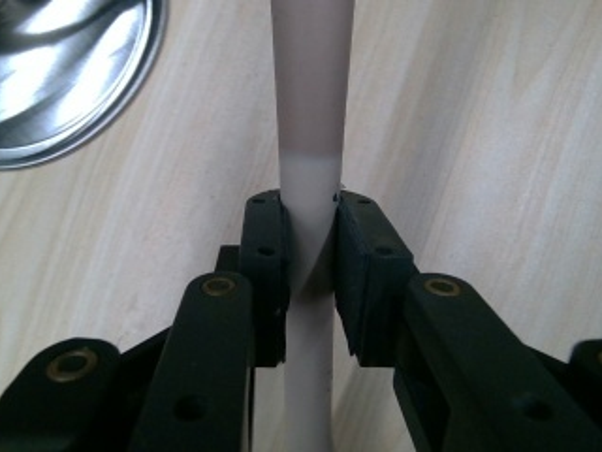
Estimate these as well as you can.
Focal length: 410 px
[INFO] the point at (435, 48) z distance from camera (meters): 0.17
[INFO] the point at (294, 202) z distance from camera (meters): 0.09
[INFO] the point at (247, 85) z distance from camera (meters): 0.17
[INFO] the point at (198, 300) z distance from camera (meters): 0.07
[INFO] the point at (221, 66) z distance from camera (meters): 0.18
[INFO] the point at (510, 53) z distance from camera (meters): 0.17
